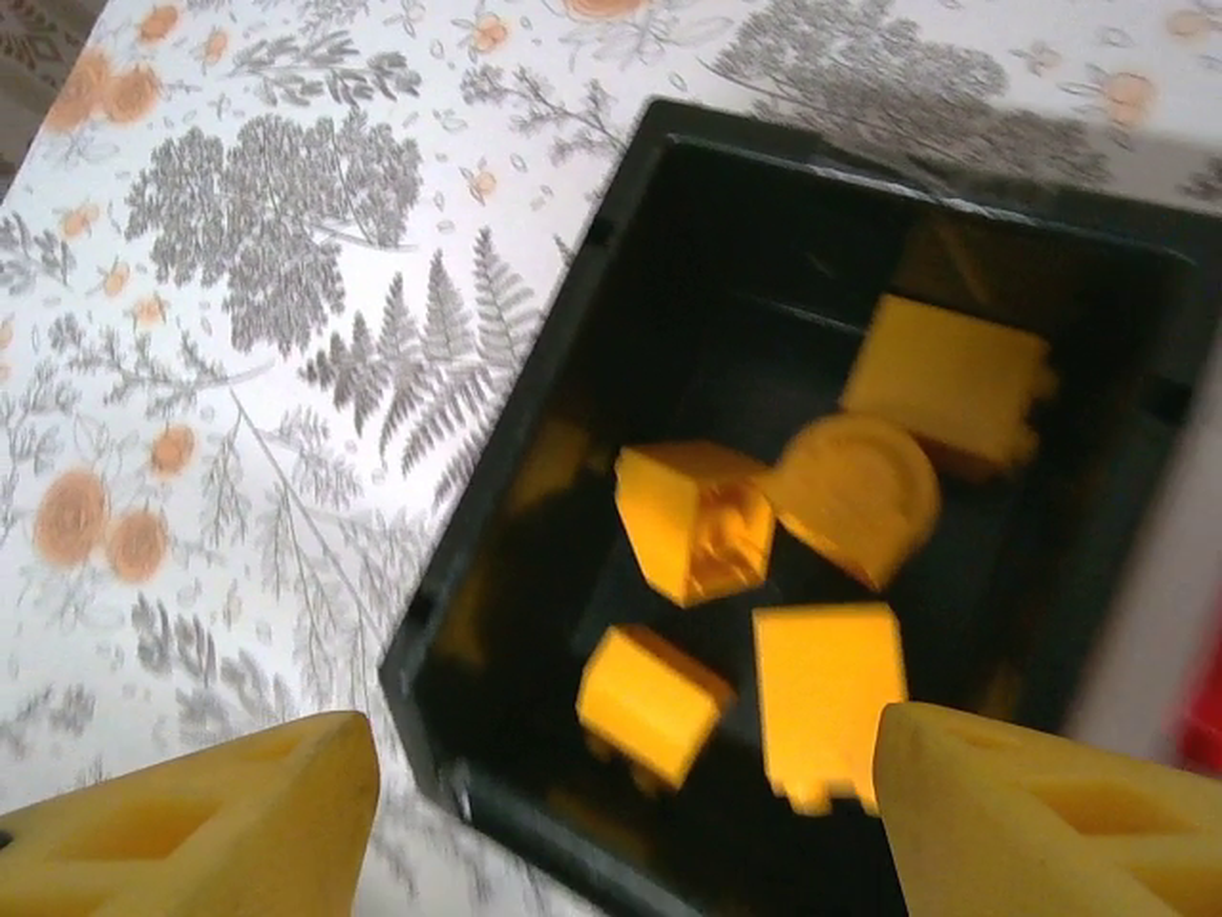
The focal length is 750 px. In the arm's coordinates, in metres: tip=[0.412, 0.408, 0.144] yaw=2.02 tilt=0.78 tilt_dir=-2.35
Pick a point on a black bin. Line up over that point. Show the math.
Black bin: at (764, 268)
Where the gripper would land: (761, 703)
Error right in the image ≈ 0.014 m
Error up in the image ≈ 0.112 m
Image right, in the arm's axes = (cos(yaw), sin(yaw)) = (cos(2.02), sin(2.02)) = (-0.434, 0.901)
Image up, in the arm's axes = (-sin(yaw), cos(yaw)) = (-0.901, -0.434)
Move = error right × image right + error up × image up = 0.014 × (-0.434, 0.901) + 0.112 × (-0.901, -0.434) = (-0.107, -0.036) m
New position = tip + move = (0.412, 0.408) + (-0.107, -0.036) = (0.305, 0.372) m
Distance to move = √((-0.107)² + (-0.036)²) = 0.113 m
Lined up already (within 0.02 m)? 0.113 ≥ 0.02, so no
